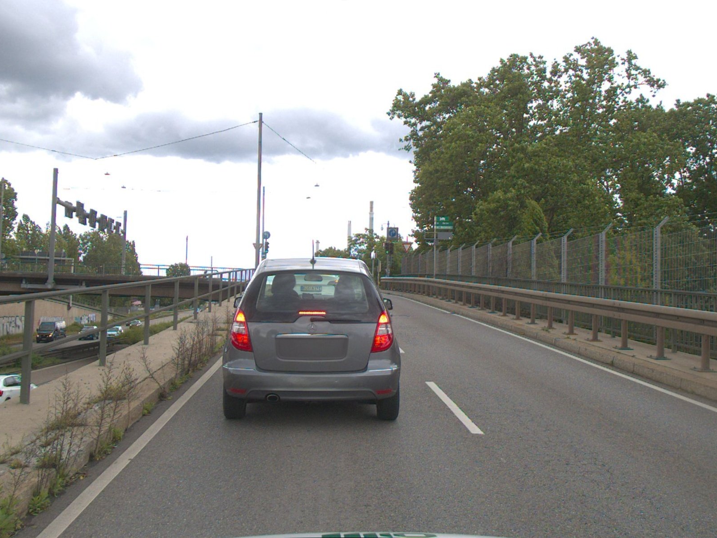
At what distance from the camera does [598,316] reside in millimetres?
14167

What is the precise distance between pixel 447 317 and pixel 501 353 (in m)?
8.65

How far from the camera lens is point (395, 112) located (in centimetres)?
4515

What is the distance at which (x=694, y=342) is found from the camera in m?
12.0

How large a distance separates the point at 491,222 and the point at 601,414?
28.4m

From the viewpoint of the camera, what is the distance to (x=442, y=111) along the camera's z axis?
41014 mm

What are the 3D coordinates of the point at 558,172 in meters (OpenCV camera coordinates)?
(9.24, -4.27, 33.68)

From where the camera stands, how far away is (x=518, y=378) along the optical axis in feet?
33.3

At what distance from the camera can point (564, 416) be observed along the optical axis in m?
7.64

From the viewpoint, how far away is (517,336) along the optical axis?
1606 centimetres

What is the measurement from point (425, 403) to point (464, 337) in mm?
7498

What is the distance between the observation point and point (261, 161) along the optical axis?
52.0m

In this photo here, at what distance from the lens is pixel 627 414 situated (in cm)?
778

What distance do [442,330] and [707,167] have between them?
48.5 metres

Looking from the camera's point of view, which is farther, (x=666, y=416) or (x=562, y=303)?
(x=562, y=303)

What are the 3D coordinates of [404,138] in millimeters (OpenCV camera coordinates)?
(2857, -7644, 44619)

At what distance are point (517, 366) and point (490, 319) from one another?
8.85 meters

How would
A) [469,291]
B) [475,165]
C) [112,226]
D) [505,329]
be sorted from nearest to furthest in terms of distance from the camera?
1. [505,329]
2. [469,291]
3. [475,165]
4. [112,226]

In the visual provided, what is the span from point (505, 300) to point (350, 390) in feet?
48.3

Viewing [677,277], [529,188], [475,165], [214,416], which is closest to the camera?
[214,416]

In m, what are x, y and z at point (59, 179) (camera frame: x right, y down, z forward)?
(-23.08, -6.57, 55.26)

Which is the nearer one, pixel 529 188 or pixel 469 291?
pixel 469 291
